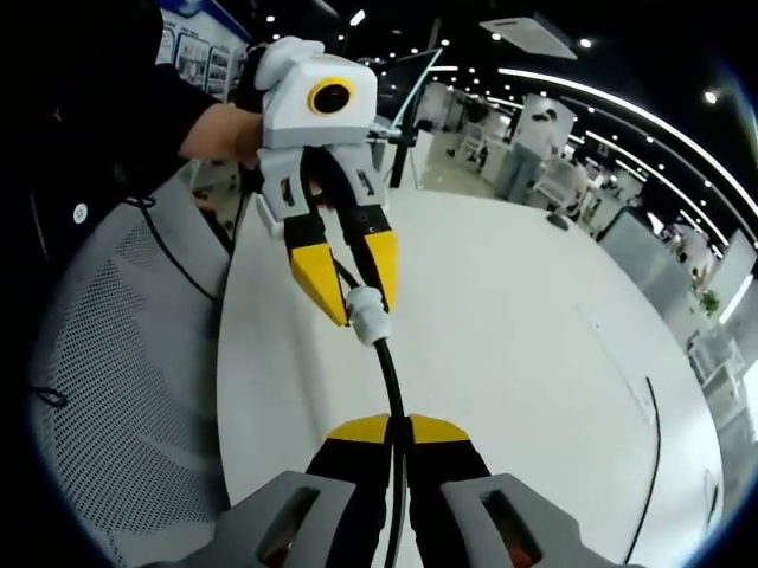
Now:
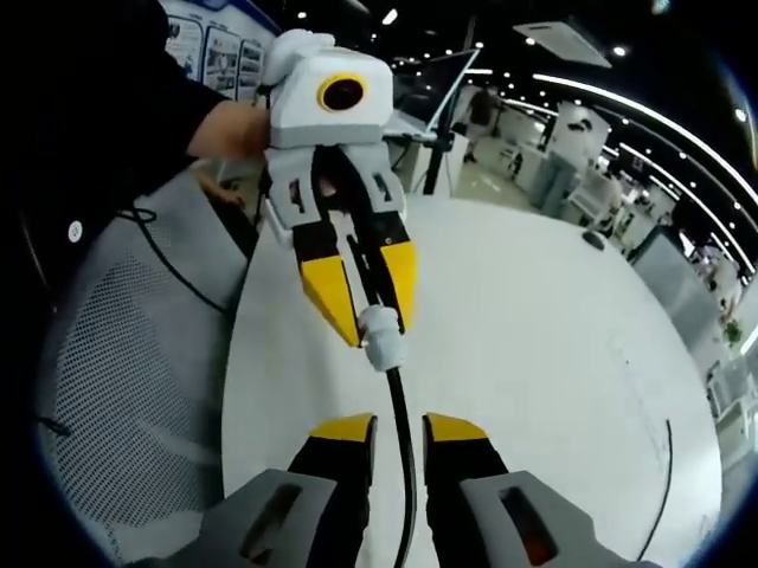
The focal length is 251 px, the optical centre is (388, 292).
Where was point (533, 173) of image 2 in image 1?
[498, 165]
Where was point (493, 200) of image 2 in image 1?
[460, 192]
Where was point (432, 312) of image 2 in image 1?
[408, 294]
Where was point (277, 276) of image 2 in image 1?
[259, 271]
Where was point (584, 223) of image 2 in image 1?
[551, 208]
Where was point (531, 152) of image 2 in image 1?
[496, 144]
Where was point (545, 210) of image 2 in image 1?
[511, 199]
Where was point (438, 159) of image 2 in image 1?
[403, 154]
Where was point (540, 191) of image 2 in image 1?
[506, 181]
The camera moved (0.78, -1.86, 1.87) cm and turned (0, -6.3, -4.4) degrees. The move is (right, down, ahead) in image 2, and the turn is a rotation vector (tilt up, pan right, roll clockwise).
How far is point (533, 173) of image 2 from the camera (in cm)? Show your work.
Same point in image 1: (498, 165)
Lens distortion: too large to triangulate
Depth ~ 315.7 cm
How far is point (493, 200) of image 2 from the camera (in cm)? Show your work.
Same point in image 1: (460, 192)
Lens distortion: too large to triangulate
Depth ~ 280.6 cm
